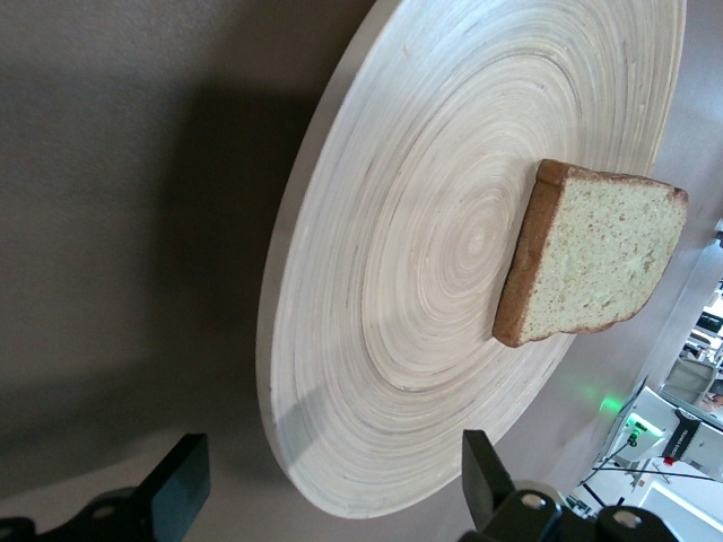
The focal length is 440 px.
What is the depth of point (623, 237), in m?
0.283
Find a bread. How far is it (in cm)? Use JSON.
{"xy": [594, 264], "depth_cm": 28.1}
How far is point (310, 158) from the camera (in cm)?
10.8
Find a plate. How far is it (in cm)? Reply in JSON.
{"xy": [395, 281], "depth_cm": 19.9}
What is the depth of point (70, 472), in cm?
13.9
